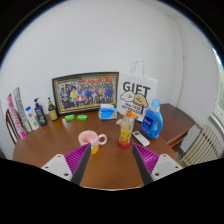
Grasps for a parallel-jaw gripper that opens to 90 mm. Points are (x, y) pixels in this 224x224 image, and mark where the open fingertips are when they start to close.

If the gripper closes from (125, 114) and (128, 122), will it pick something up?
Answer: Yes

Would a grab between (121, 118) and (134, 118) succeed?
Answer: Yes

